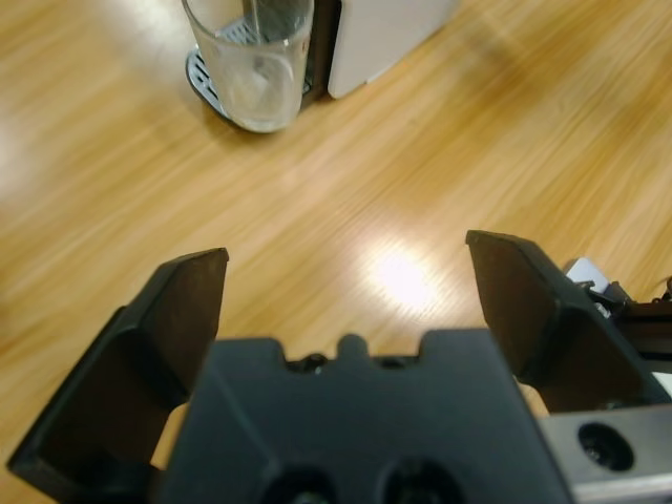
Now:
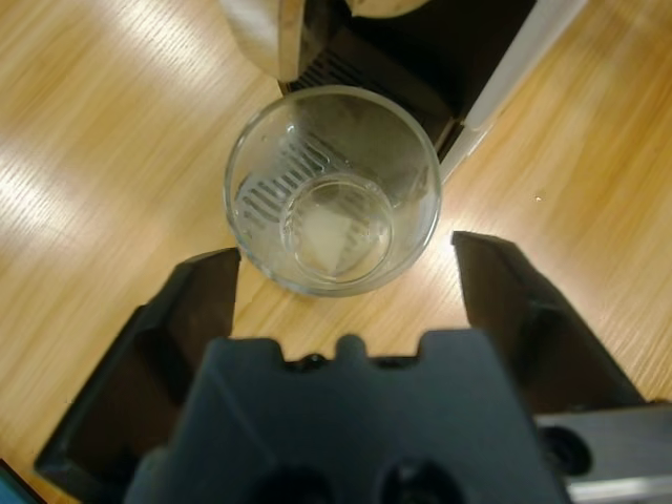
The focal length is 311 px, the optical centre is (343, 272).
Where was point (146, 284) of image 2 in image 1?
[99, 106]
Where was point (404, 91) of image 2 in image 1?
out of view
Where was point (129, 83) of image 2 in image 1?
out of view
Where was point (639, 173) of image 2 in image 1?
[480, 127]
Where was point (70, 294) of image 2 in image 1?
[33, 101]
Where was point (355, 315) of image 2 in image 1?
[265, 168]
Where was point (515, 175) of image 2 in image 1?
[397, 106]
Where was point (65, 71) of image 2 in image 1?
out of view
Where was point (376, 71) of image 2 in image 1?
out of view
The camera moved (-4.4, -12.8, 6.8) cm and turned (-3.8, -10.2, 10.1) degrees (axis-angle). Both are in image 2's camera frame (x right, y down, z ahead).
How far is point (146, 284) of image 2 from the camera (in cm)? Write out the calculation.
Match in image 1: (99, 106)
Lens distortion: small
Without the rotation = (99, 106) rotated by (3.8, 10.2, -10.1) degrees = (149, 138)
Parallax in y = 138 − 284 = -146 px
Pixels from centre = 138 − 272 = -134 px
Depth = (focal length × move down − pixels from centre × move ahead) / parallax = (311 × (-12.8) − (-134) × 6.8) / (-146) = (-3980.8 − (-911.2)) / (-146) = -3069.6 / (-146) = 21.0 cm
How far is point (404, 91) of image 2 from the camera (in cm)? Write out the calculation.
Match in image 1: out of view, so can't triangulate
Depth ≈ 9.6 cm
